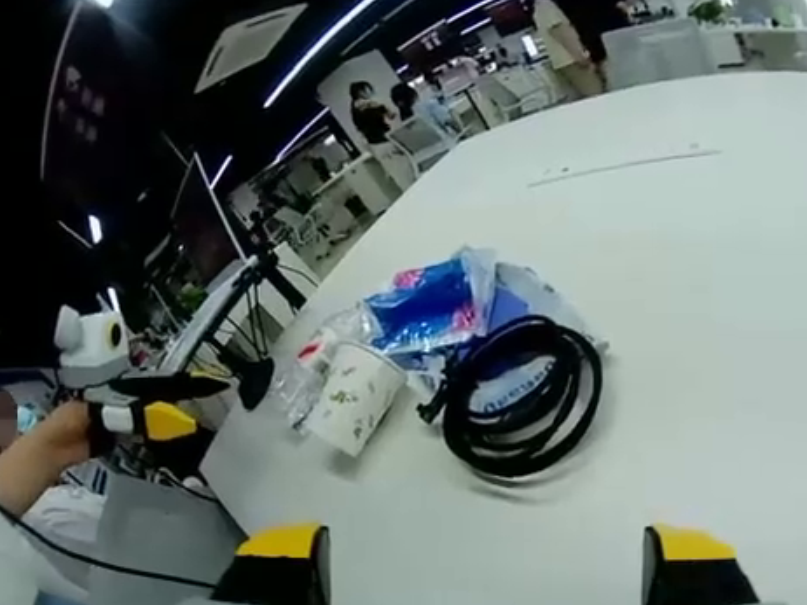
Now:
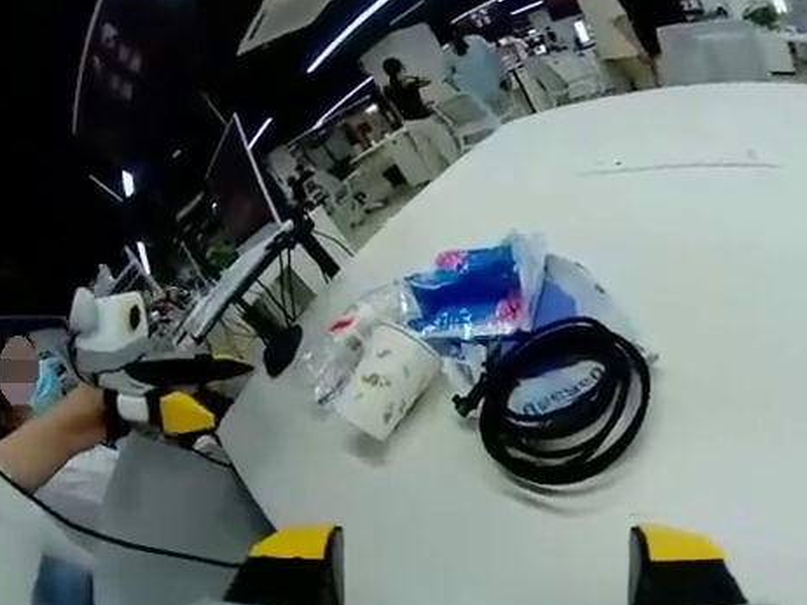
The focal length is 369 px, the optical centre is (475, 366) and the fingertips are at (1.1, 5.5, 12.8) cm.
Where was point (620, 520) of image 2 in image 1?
[585, 505]
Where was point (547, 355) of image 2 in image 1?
[503, 356]
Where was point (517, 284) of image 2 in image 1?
[469, 293]
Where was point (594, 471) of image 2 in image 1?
[554, 459]
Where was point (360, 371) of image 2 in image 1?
[328, 390]
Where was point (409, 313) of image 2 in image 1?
[372, 333]
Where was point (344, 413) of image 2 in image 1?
[317, 431]
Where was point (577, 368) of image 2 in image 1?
[532, 364]
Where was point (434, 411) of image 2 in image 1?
[401, 423]
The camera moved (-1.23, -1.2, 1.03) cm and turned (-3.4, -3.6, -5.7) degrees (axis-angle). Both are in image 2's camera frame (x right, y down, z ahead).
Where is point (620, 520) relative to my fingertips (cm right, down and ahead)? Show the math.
Same point in image 1: (585, 505)
Lens distortion: too large to triangulate
Depth ≈ 17.0 cm
Right of the camera ≈ 7.6 cm
Down from the camera ≈ 8.0 cm
Offset = (right, down, depth) - fingertips = (7.6, 8.0, 17.0) - (1.1, 5.5, 12.8) = (6.5, 2.5, 4.2) cm
Between the fingers? no
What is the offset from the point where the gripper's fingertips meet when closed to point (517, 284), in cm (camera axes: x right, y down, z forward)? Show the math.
Same point in image 1: (469, 293)
Lens distortion: too large to triangulate
Depth ≈ 29.1 cm
Right of the camera ≈ 3.4 cm
Down from the camera ≈ -6.7 cm
Offset = (right, down, depth) - fingertips = (3.4, -6.7, 29.1) - (1.1, 5.5, 12.8) = (2.3, -12.2, 16.3) cm
Between the fingers? no
